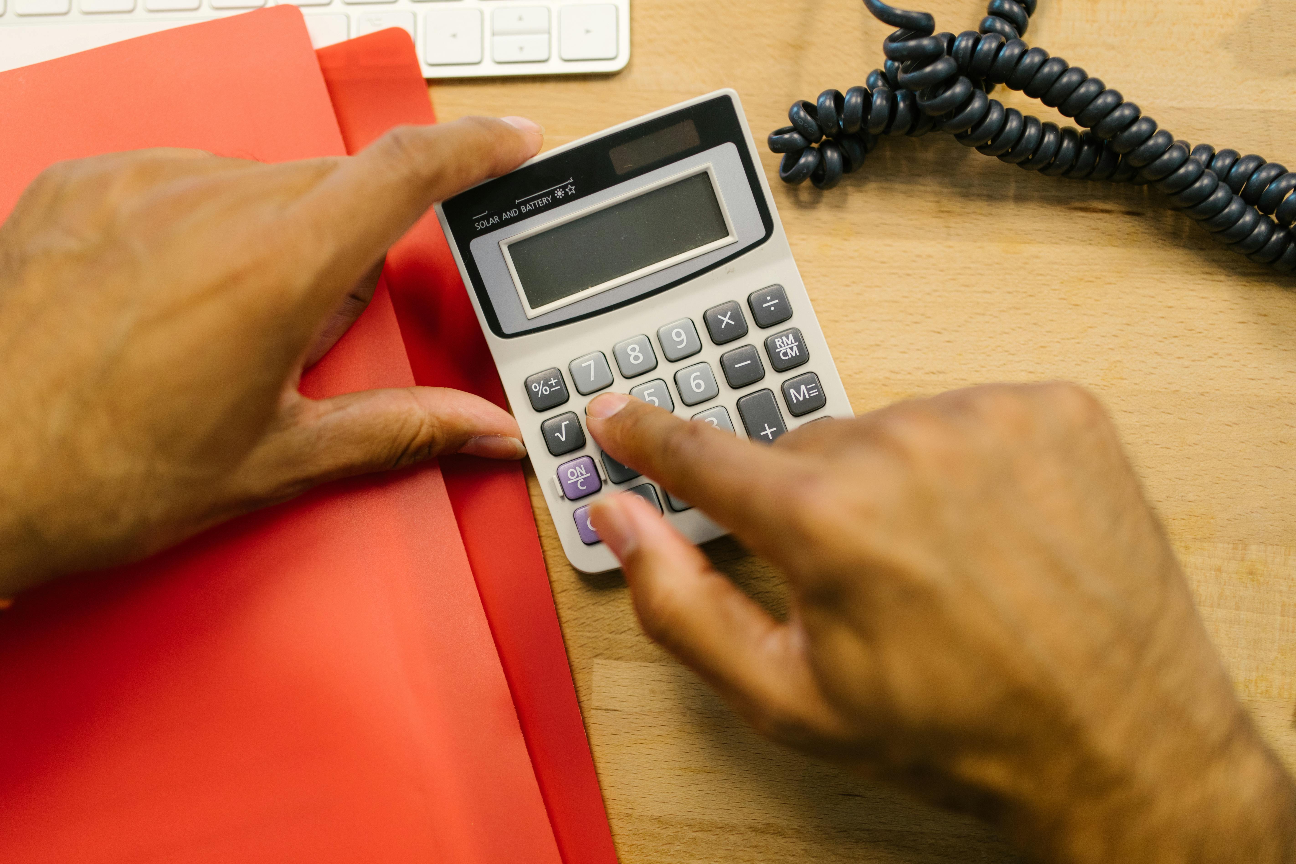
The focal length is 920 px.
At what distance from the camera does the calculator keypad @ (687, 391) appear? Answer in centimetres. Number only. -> 24.5
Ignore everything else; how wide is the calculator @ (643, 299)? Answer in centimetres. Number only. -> 8.7
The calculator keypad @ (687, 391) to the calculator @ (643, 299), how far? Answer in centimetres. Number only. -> 2.8
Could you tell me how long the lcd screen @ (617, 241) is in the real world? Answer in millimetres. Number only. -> 58
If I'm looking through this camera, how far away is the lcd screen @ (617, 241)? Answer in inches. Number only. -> 9.8
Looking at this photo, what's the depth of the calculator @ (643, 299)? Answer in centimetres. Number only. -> 25.0
